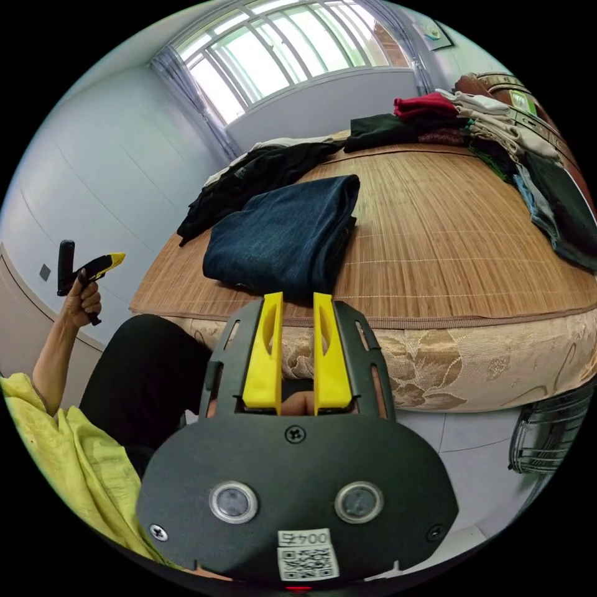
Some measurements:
1. Looking at this photo, what's the depth of the spot at [295, 329]? No need to be exact.
0.34 m
2. The spot at [150, 274] vs the spot at [148, 306], which is nearer the lens?
the spot at [148, 306]
3. How far is the spot at [295, 329] located from the spot at [148, 306]? No need to be exact.
0.99 m
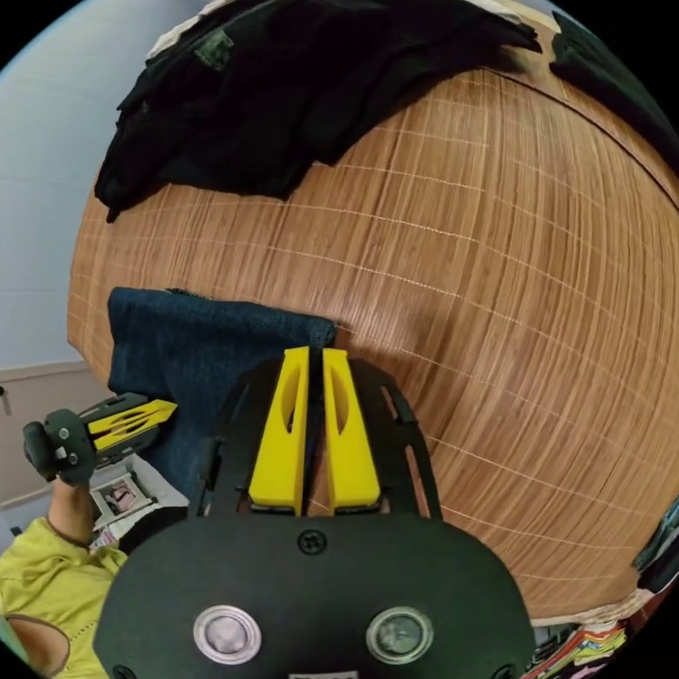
4. Looking at this photo, what's the depth of the spot at [453, 475]? No need to be exact.
0.26 m
5. The spot at [154, 373] vs the spot at [479, 476], which is nearer the lens?
the spot at [479, 476]
6. How far is the spot at [516, 430] located from the spot at [429, 211]? No need to be exact.
0.28 m
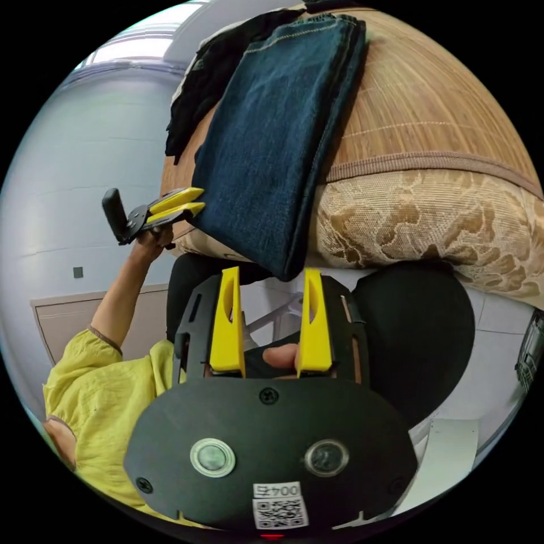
7. Looking at this photo, what's the depth of the spot at [383, 238]? No need to be exact.
0.15 m
8. The spot at [349, 144] vs the spot at [318, 241], which is nearer the lens?
the spot at [349, 144]
9. How far is the spot at [349, 144] located from the spot at [207, 154]? No need to be exact.
0.27 m
